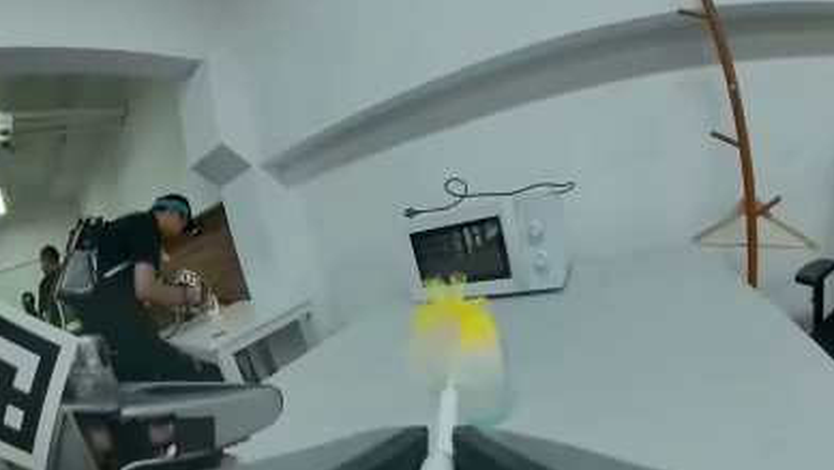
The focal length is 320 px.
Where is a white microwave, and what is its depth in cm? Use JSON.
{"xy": [504, 245], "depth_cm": 77.3}
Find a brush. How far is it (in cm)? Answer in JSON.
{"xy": [457, 353], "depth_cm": 16.9}
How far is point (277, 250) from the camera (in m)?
1.581
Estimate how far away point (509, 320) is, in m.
0.676
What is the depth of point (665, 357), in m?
0.395
